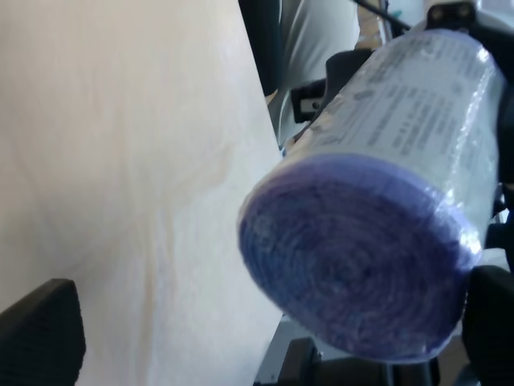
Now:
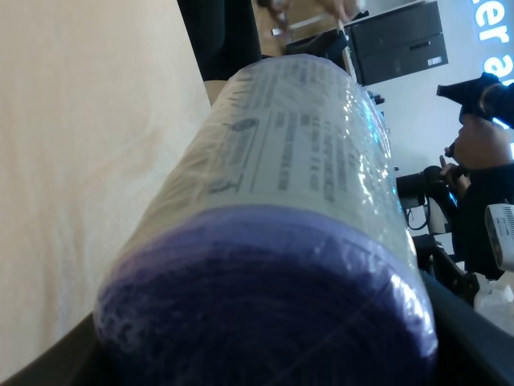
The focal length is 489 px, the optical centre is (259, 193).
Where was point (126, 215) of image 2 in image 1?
[205, 221]
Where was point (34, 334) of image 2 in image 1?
[138, 321]
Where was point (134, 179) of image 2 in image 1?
[211, 189]
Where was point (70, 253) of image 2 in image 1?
[164, 252]
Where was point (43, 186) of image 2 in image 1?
[145, 191]
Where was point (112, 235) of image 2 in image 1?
[194, 238]
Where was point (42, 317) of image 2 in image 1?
[144, 306]
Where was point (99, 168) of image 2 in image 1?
[185, 178]
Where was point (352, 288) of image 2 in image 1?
on the gripper
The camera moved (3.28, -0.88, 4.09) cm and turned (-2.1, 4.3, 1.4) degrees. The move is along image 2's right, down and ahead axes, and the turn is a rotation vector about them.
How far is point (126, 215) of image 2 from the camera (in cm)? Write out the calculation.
Same point in image 1: (205, 221)
Lens distortion: small
Corrected for the turn = (205, 221) rotated by (2.1, -4.3, -1.4) degrees = (168, 205)
Disparity in x = 168 - 126 = 42 px
Pixels from centre = 168 - 259 = -91 px
Depth = (focal length · move right - pixels from centre · move ahead) / disparity = (489 · 3.28 - (-91) · 4.09) / 42 = (1603.92 - (-372.19)) / 42 = 1976.11 / 42 = 47.1 cm
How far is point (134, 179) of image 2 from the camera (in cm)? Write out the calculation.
Same point in image 1: (211, 189)
Lens distortion: small
Corrected for the turn = (211, 189) rotated by (2.1, -4.3, -1.4) degrees = (173, 173)
Disparity in x = 173 - 134 = 39 px
Pixels from centre = 173 - 259 = -86 px
Depth = (focal length · move right - pixels from centre · move ahead) / disparity = (489 · 3.28 - (-86) · 4.09) / 39 = (1603.92 - (-351.74)) / 39 = 1955.66 / 39 = 50.1 cm
